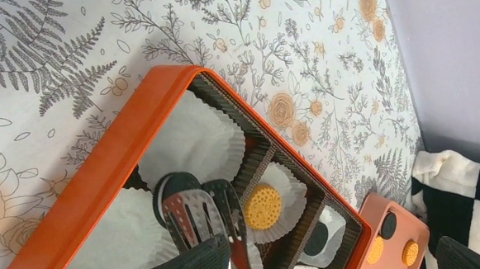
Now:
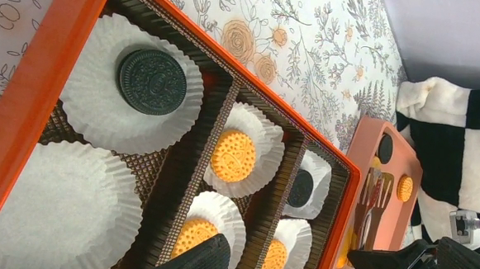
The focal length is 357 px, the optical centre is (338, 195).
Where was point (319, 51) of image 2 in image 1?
[348, 121]
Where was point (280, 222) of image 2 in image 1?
[295, 268]
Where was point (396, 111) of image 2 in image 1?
[412, 177]
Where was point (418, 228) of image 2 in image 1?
out of view
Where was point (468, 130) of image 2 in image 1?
[476, 201]
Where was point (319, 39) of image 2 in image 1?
[349, 111]
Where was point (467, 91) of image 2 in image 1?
[478, 165]
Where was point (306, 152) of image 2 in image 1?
[325, 207]
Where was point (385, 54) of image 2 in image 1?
[406, 125]
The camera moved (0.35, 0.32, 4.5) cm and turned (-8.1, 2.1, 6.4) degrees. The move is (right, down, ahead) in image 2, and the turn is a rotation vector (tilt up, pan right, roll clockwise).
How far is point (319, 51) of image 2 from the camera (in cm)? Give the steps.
In image 1: (348, 121)
Lens distortion: small
Corrected for the turn = (348, 121) rotated by (8.1, -2.1, -6.4) degrees = (324, 67)
Shift in y = 67 - 51 = 16 px
Pixels from centre = 67 - 195 = -128 px
Depth = (focal length × move down - pixels from centre × move ahead) / shift = (357 × 0.32 - (-128) × 4.5) / 16 = (114.24 - (-576)) / 16 = 690.24 / 16 = 43.1 cm
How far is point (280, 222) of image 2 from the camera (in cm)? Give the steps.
In image 1: (295, 268)
Lens distortion: small
Corrected for the turn = (295, 268) rotated by (8.1, -2.1, -6.4) degrees = (288, 222)
Shift in x = 288 - 280 = 8 px, too small to triangulate
Depth ≈ 40.8 cm
